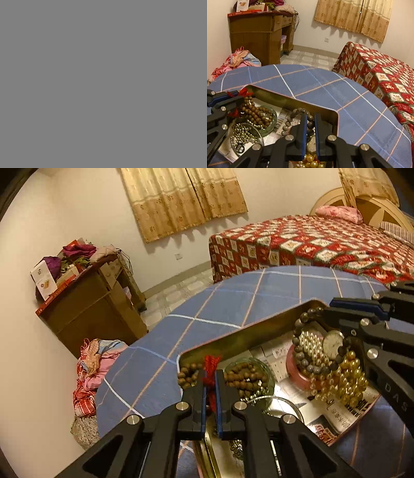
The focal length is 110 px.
[request] Estimate the true distance between the dark round tag at [240, 148] and point [298, 113]. Reply in plain English.
[reply] Straight-line distance, the dark round tag at [240, 148] to point [298, 113]: 128 millimetres.
[request] Estimate the true distance between point [280, 84] and point [248, 89]. Reply in plain English.
[reply] Straight-line distance, point [280, 84] to point [248, 89]: 98 millimetres.
[request] Estimate the true distance between point [307, 75] and point [359, 76]. Reply in plain English.
[reply] Straight-line distance, point [307, 75] to point [359, 76]: 580 millimetres.
